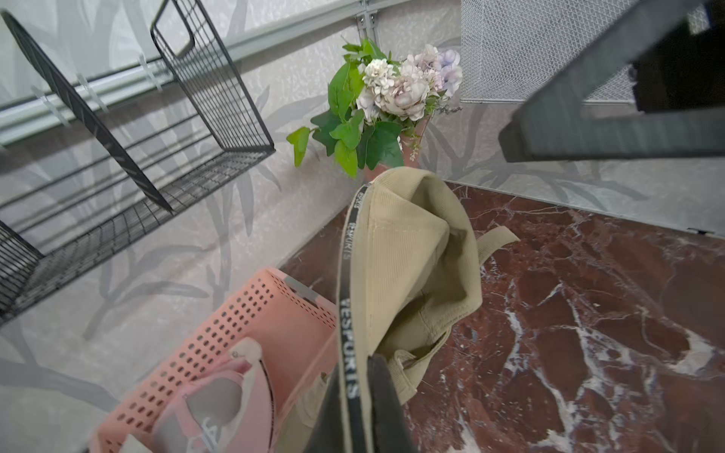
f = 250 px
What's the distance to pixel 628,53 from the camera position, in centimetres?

Roughly 6.1 centimetres

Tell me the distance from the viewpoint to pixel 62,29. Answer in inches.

Roughly 12.1 inches

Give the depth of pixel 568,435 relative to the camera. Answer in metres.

Roughly 0.280 metres

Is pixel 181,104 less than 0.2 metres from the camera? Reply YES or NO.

NO

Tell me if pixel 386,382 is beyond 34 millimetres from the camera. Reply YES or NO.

YES

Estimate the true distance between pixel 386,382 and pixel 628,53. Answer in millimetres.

Roughly 102 millimetres

